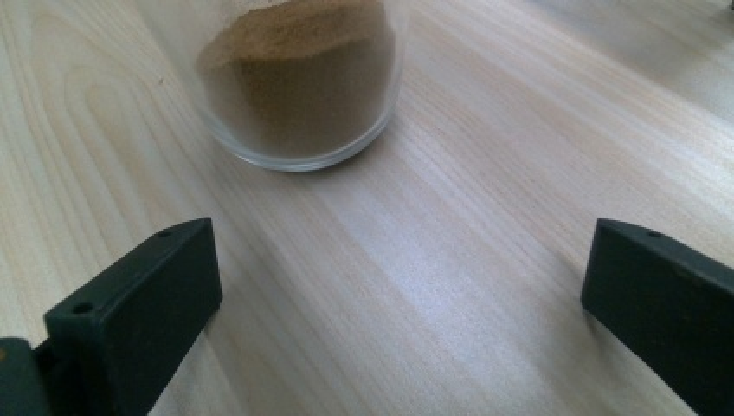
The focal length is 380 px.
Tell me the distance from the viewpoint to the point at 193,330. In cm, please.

About 8.0cm from the camera.

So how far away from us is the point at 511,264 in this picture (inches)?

The depth is 4.6in.

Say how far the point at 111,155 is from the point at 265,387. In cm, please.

Roughly 10.1cm.

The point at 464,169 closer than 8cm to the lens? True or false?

False.

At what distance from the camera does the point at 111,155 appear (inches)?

Around 5.4in.

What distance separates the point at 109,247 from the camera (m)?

Approximately 0.122m.

